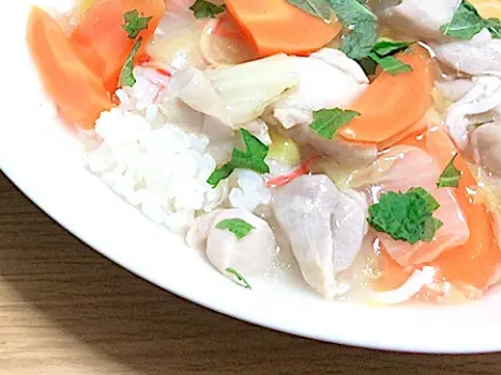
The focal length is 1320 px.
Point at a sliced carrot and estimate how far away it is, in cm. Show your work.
Pixel: (477, 247)
Edges: (454, 147), (475, 290)
Size in pixels = √((475 - 454)² + (290 - 147)²) = 145 px
Real size ≈ 3.9 cm
Depth = focal length · real size / size in pixels = 1320 · 3.9 / 145 = 35.5 cm
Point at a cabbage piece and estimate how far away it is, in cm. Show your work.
Pixel: (245, 89)
Edges: (193, 107), (294, 69)
Size in pixels = √((294 - 193)² + (107 - 69)²) = 108 px
Real size ≈ 3.1 cm
Depth = focal length · real size / size in pixels = 1320 · 3.1 / 108 = 37.9 cm
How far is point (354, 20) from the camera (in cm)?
40.1
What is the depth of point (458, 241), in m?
0.35
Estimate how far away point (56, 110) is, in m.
0.39
